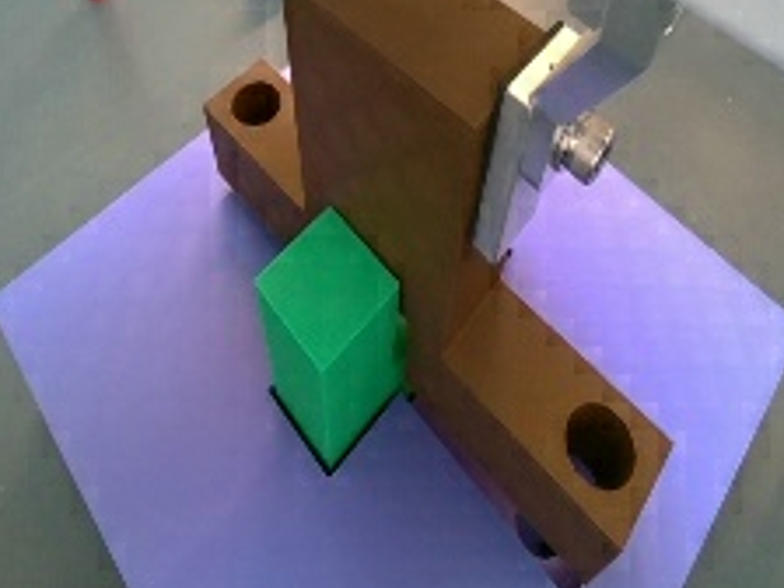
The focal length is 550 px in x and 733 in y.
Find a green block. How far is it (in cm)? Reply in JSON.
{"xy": [330, 306], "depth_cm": 15.5}
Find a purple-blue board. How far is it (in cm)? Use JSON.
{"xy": [138, 341], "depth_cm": 20.7}
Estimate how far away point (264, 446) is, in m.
0.19
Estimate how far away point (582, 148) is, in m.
0.11
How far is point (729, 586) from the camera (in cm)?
22.2
